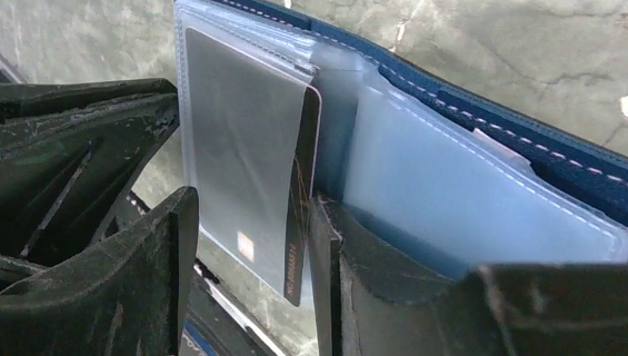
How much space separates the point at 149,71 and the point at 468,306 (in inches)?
7.65

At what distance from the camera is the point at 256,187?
0.155 meters

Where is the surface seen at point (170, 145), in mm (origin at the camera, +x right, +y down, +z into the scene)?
(-67, -15, 220)

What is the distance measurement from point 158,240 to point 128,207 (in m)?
0.206

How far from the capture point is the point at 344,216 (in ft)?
0.392

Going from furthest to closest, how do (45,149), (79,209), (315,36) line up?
(79,209) → (45,149) → (315,36)

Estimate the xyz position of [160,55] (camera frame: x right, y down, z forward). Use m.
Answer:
(-0.064, -0.051, 0.192)

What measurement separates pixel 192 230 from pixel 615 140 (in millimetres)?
103

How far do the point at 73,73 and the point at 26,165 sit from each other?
5.50 inches

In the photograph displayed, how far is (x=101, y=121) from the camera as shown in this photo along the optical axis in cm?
16.2

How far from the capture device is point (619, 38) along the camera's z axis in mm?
85

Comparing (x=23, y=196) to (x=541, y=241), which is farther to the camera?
(x=23, y=196)

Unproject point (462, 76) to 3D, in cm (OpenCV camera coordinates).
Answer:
(3.2, -2.2, 10.7)

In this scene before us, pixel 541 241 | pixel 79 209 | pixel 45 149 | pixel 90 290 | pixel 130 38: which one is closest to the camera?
pixel 90 290

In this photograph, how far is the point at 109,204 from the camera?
7.21 inches

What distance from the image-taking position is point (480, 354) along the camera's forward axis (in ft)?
0.123

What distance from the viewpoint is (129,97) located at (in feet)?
0.565

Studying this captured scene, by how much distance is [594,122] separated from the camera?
9.4 cm

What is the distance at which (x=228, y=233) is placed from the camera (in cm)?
18.1

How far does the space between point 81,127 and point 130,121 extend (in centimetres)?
1.8

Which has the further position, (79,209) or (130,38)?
(130,38)

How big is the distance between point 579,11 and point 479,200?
0.041m

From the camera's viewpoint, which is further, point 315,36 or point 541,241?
point 315,36
